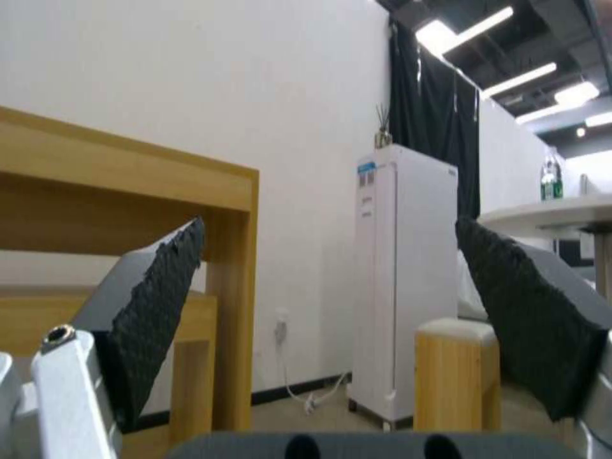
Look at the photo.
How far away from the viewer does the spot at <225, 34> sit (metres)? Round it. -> 1.6m
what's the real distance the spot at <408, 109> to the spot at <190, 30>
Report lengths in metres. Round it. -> 1.7m
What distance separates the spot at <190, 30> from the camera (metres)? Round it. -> 1.5m
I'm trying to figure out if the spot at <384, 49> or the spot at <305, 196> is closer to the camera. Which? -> the spot at <305, 196>
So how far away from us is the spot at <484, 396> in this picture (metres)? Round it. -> 1.1m
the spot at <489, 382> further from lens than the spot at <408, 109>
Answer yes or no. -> no
